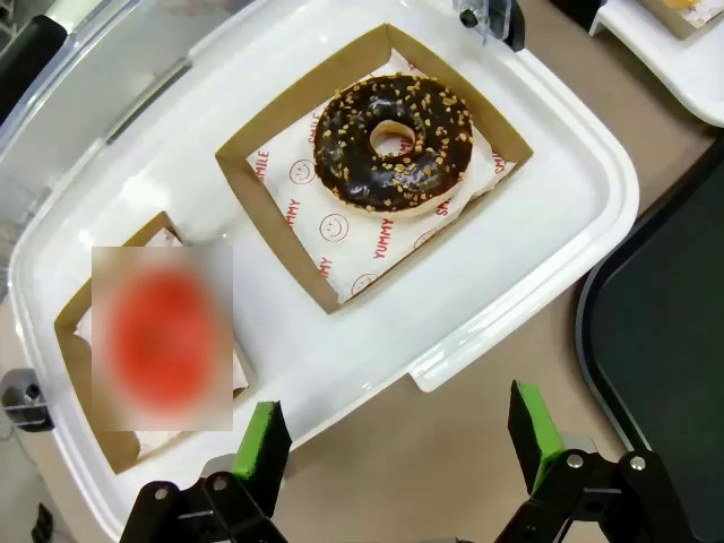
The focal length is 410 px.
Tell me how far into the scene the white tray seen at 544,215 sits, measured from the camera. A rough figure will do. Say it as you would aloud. nine inches
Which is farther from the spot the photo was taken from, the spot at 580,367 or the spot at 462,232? the spot at 462,232
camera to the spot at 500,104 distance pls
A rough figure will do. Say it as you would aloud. nine inches
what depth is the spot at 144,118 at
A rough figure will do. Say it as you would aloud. eleven inches
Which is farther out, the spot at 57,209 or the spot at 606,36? the spot at 57,209
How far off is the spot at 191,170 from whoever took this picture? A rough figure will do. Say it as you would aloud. eleven inches
